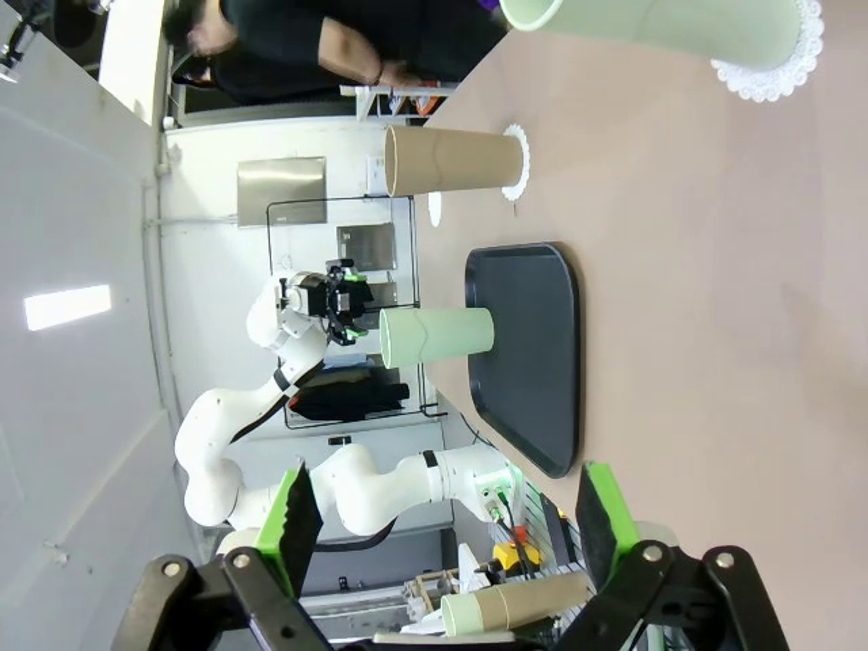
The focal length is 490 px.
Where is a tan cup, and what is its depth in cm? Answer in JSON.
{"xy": [426, 159], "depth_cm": 52.9}
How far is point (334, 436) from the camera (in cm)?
426.1
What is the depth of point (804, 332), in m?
0.224
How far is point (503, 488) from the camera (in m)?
1.031
